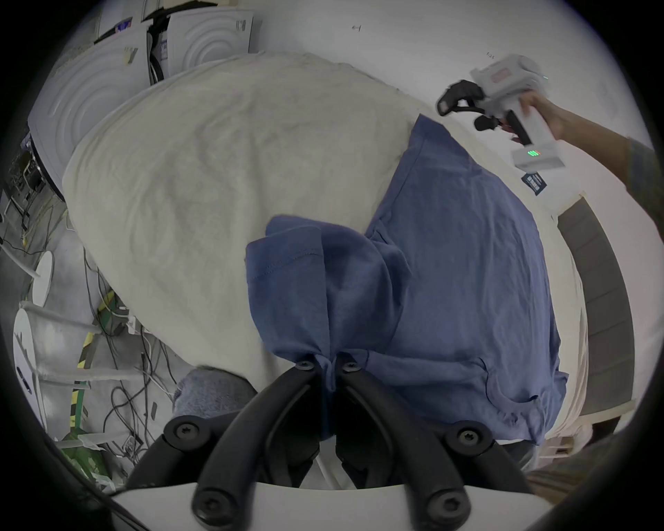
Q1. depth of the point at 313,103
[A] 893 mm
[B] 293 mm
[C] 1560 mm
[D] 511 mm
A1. B

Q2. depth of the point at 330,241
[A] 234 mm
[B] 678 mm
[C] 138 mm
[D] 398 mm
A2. C

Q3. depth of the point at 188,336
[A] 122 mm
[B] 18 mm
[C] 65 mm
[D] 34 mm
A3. A

